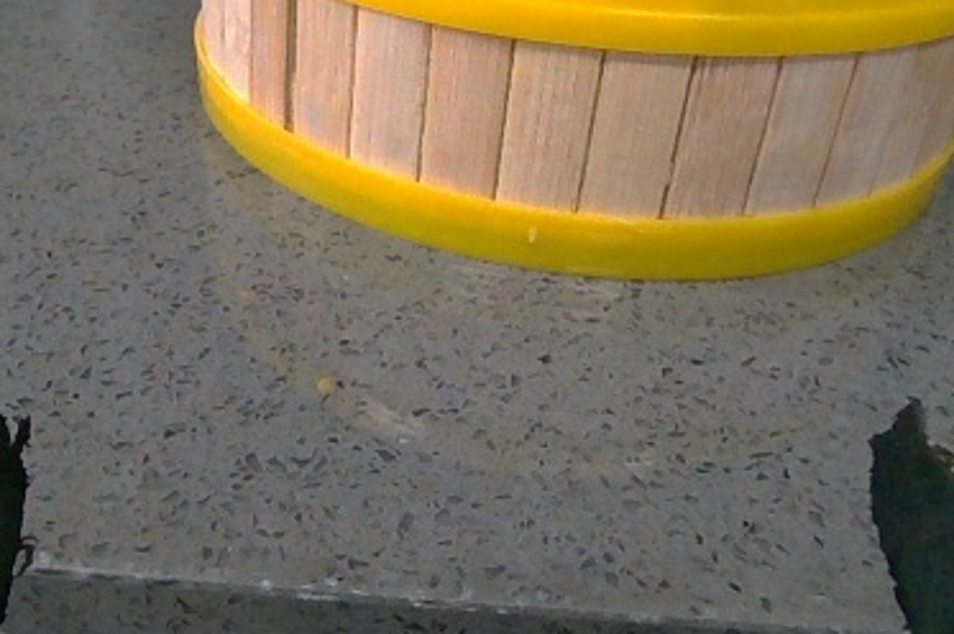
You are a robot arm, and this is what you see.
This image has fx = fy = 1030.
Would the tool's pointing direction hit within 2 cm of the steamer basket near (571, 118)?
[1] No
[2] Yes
[1] No
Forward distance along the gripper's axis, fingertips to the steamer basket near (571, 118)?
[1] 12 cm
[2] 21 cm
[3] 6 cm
[1] 12 cm
